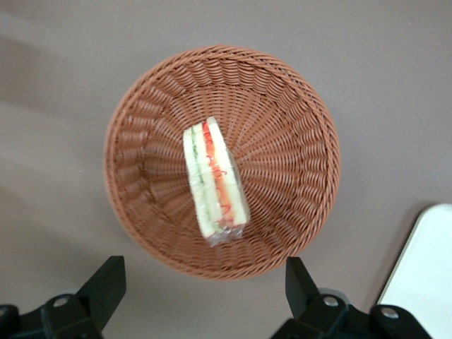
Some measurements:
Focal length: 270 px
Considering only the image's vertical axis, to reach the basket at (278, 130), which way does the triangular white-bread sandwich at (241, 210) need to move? up
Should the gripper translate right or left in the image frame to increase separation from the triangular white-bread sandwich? left
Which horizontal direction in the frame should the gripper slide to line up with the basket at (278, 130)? right
